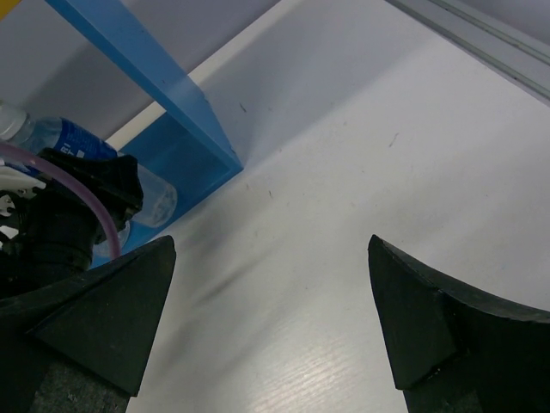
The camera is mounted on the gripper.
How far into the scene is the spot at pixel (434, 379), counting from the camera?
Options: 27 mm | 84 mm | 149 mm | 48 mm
84 mm
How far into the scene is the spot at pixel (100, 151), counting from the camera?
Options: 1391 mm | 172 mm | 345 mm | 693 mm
345 mm
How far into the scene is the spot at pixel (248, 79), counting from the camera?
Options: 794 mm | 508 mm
508 mm
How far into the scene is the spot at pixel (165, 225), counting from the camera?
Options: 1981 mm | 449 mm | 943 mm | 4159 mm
449 mm
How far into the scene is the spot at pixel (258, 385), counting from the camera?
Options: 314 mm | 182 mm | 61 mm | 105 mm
314 mm
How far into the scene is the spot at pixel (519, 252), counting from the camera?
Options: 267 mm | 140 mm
267 mm
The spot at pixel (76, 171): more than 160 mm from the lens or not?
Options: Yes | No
Yes
